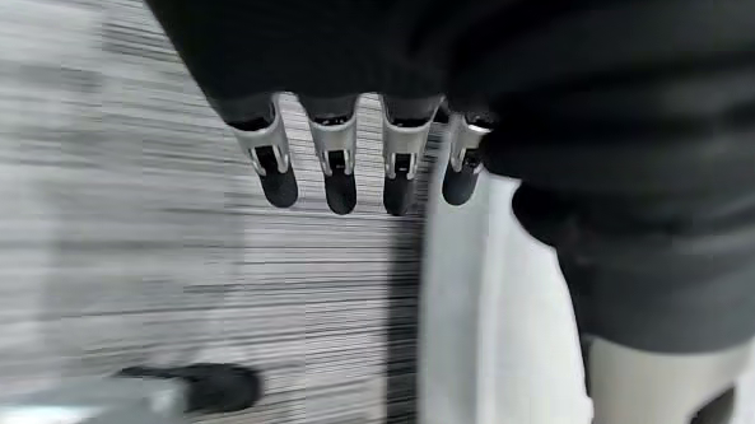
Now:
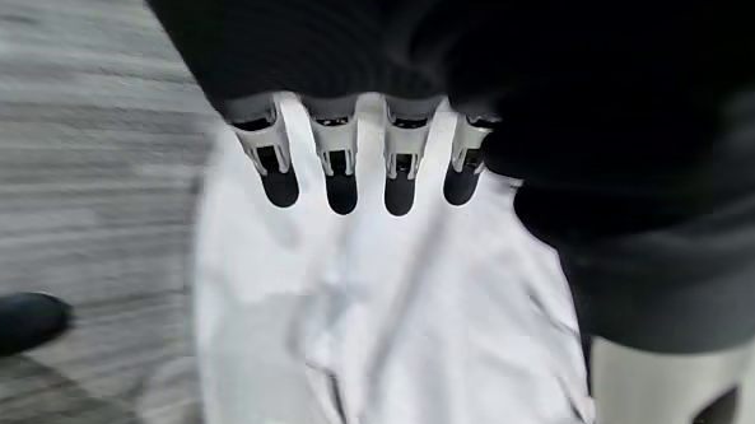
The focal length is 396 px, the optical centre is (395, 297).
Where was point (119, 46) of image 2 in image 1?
hidden
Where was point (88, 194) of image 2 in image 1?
hidden
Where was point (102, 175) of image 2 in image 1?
hidden
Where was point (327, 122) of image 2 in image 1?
on the gripper
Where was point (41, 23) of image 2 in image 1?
hidden
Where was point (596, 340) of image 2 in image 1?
on the gripper
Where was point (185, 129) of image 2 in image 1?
hidden
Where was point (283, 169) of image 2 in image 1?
on the gripper
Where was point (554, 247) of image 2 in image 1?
on the gripper
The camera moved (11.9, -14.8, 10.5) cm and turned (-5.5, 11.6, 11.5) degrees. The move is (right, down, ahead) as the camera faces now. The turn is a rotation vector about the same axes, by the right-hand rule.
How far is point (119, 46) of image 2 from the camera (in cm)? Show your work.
Match in image 1: hidden, so can't triangulate
Estimated depth: about 59.8 cm
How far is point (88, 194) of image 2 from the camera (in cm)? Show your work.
Match in image 1: hidden, so can't triangulate
Estimated depth: about 56.4 cm
